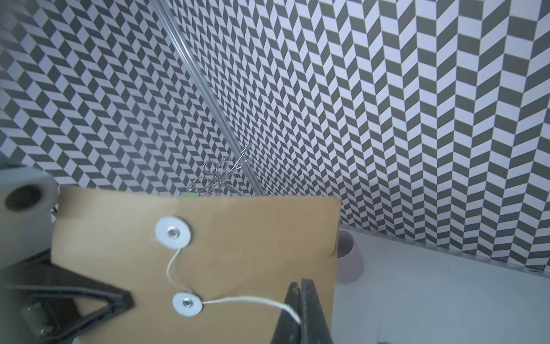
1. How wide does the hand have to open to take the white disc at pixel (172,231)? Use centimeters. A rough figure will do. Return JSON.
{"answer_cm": 3}
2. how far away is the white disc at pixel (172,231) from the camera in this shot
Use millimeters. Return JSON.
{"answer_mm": 144}
